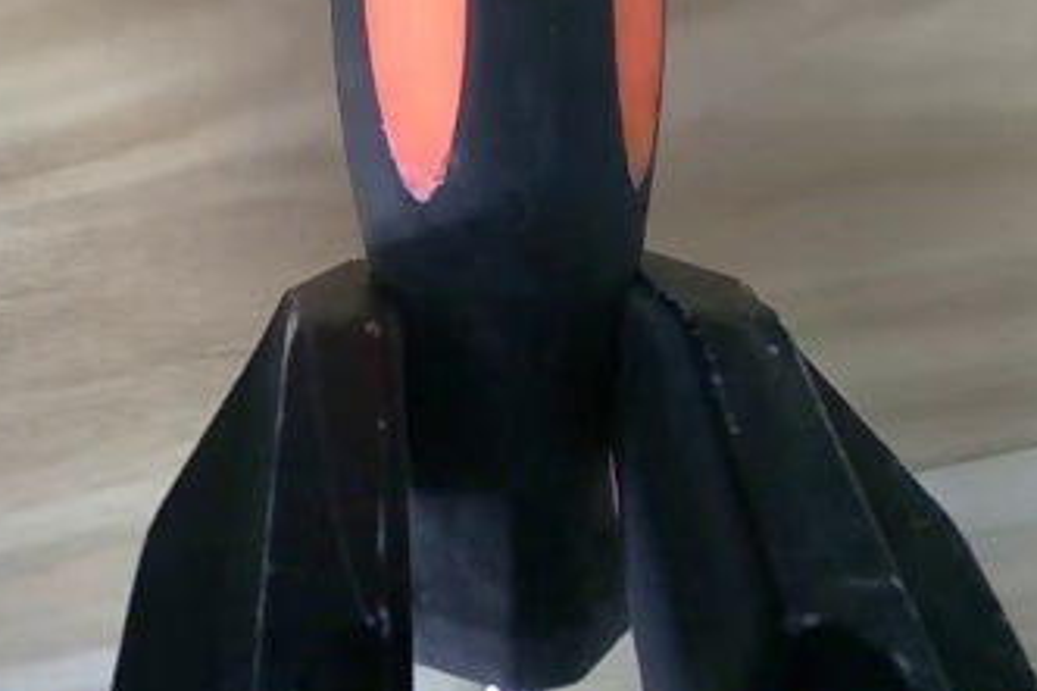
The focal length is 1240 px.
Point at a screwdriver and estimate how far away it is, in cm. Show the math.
Position in the image: (504, 95)
Opposite edges: (360, 220), (641, 217)
Apparent span = √((641 − 360)² + (220 − 217)²) = 281 px
Physical span ≈ 2.0 cm
Distance = focal length × physical span ÷ apparent span = 1240 × 2.0 ÷ 281 = 8.8 cm
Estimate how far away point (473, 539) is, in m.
0.092
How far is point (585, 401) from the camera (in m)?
0.089
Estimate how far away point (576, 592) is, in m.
0.094
